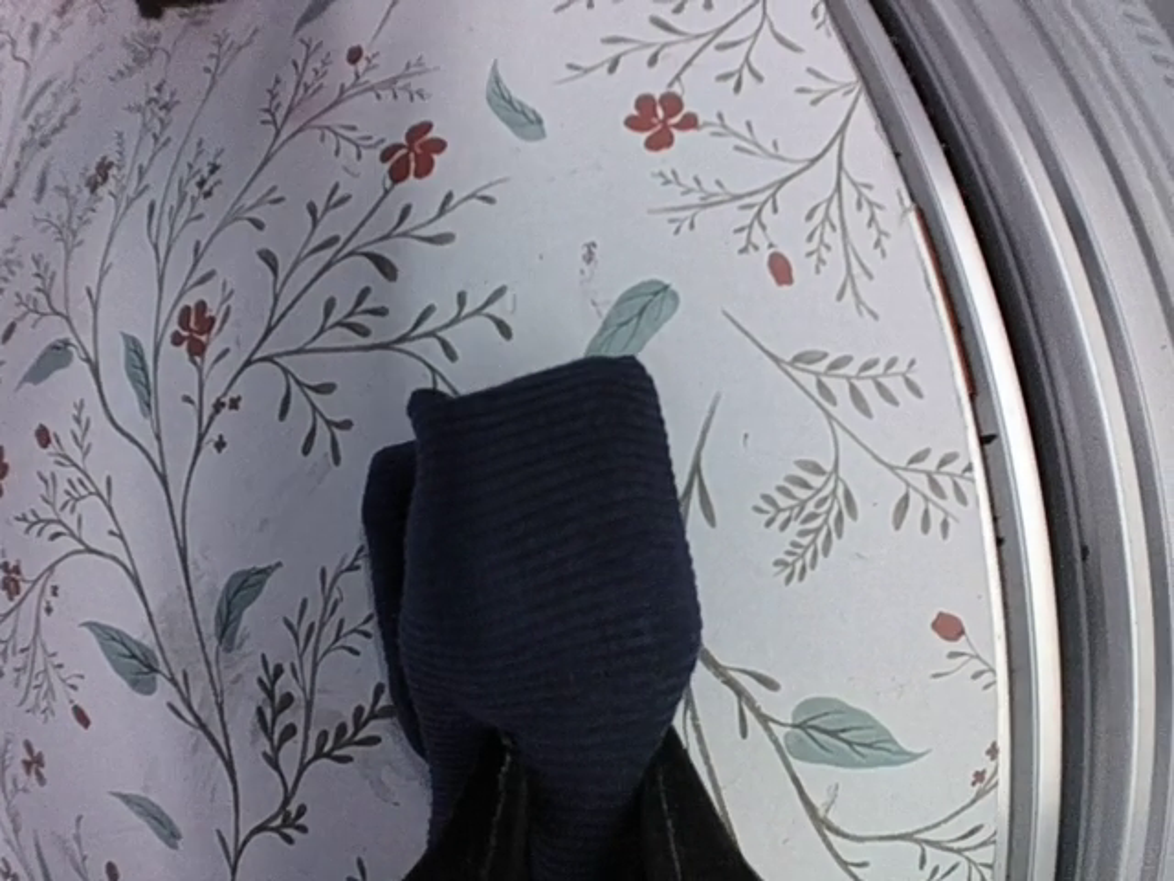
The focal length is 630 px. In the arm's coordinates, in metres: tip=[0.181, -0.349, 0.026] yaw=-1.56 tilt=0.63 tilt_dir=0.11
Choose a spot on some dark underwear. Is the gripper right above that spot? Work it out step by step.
Dark underwear: at (542, 571)
Spot straight below the gripper: (592, 711)
Error right in the image ≈ -0.004 m
Error up in the image ≈ 0.031 m
Image right, in the arm's axes = (cos(yaw), sin(yaw)) = (cos(-1.56), sin(-1.56)) = (0.011, -1.000)
Image up, in the arm's axes = (-sin(yaw), cos(yaw)) = (1.000, 0.011)
Move = error right * image right + error up * image up = -0.004 * (0.011, -1.000) + 0.031 * (1.000, 0.011) = (0.031, 0.004) m
Goal = tip + move = (0.181, -0.349) + (0.031, 0.004) = (0.212, -0.345) m
Length of the move = sqrt(0.031^2 + 0.004^2) = 0.031 m
Lined up (within 0.02 m)? 0.031 >= 0.02, so no
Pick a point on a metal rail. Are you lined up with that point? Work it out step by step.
Metal rail: at (1046, 461)
Spot straight below the gripper: (592, 711)
Error right in the image ≈ 0.123 m
Error up in the image ≈ 0.052 m
Image right, in the arm's axes = (cos(yaw), sin(yaw)) = (cos(-1.56), sin(-1.56)) = (0.011, -1.000)
Image up, in the arm's axes = (-sin(yaw), cos(yaw)) = (1.000, 0.011)
Move = error right * image right + error up * image up = 0.123 * (0.011, -1.000) + 0.052 * (1.000, 0.011) = (0.053, -0.122) m
Goal = tip + move = (0.181, -0.349) + (0.053, -0.122) = (0.234, -0.471) m
Length of the move = sqrt(0.053^2 + (-0.122)^2) = 0.133 m
Lined up (within 0.02 m)? 0.133 >= 0.02, so no
